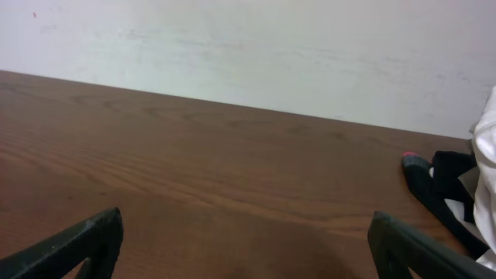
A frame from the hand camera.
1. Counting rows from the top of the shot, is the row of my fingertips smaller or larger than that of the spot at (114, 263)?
Smaller.
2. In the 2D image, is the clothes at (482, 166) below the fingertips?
No.
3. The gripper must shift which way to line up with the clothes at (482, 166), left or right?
Right.
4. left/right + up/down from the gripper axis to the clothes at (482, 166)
Right 25.1cm / down 6.6cm.
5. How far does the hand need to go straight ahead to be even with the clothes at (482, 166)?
16.0cm.
